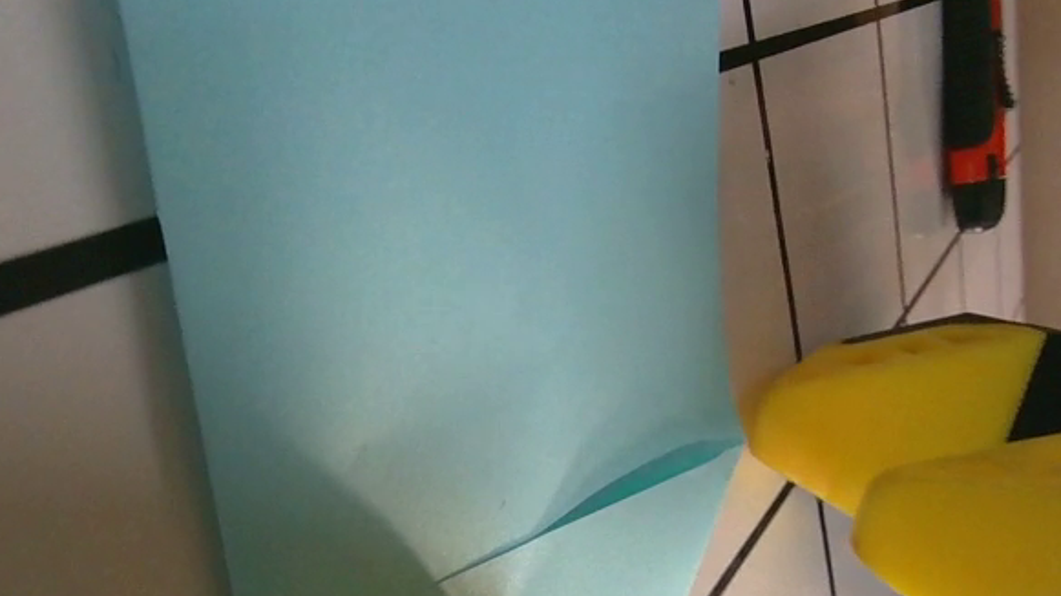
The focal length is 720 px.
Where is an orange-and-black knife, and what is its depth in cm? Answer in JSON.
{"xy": [977, 95], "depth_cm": 28.5}
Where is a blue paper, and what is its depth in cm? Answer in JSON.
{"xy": [433, 165], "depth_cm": 8.6}
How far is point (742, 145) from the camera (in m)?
0.154
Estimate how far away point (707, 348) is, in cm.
13.7
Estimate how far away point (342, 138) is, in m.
0.077
